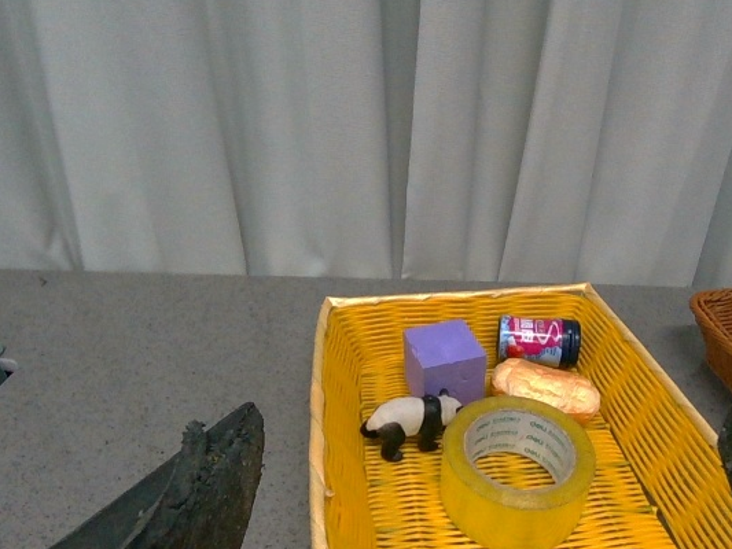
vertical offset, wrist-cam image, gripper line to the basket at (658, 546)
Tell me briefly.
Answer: 26.7 cm down.
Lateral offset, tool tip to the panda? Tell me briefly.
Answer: It comes to 3.5 cm to the left.
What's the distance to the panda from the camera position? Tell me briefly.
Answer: 43.2 cm or so.
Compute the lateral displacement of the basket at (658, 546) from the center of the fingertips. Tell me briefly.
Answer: About 14.9 cm to the right.
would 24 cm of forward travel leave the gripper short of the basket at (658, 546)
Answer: No.
